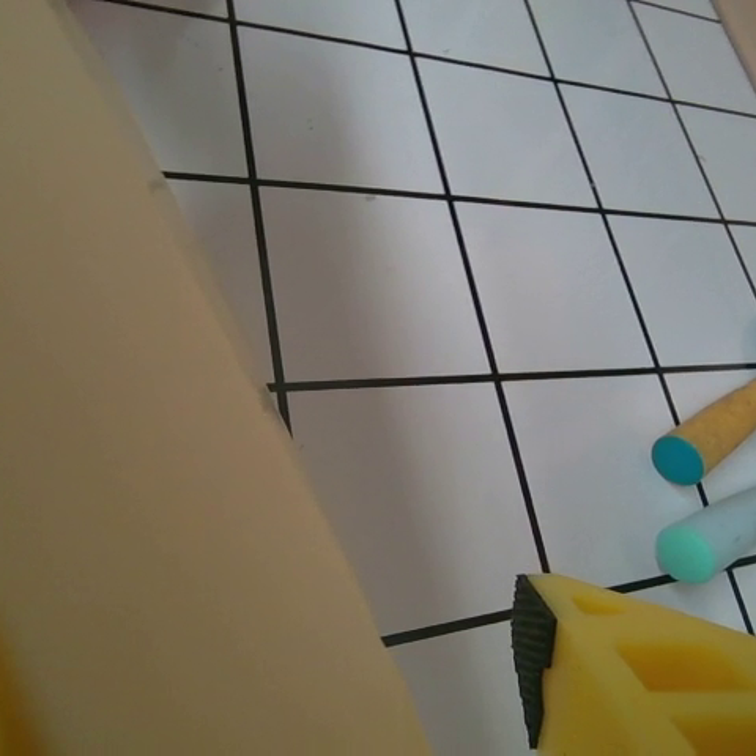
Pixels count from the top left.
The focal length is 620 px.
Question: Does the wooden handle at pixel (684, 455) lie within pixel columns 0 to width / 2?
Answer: No

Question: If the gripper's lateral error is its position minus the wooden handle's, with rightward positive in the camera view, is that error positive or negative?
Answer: Negative

